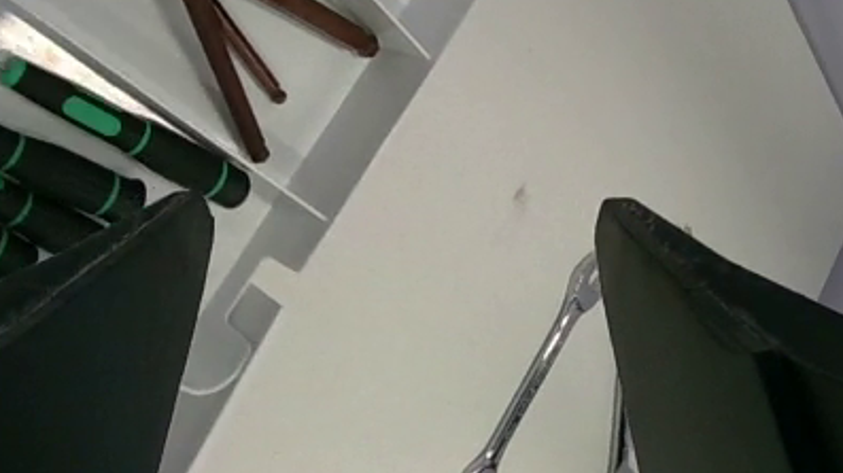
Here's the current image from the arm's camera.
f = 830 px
Question: Would the fingertips go beyond being level with the green-black screwdriver near (64, 177) if the gripper moved 3cm the way it points?
Answer: No

Question: Does the green-black screwdriver near (64, 177) need moving right or left to be centred horizontally in the frame?
Answer: right

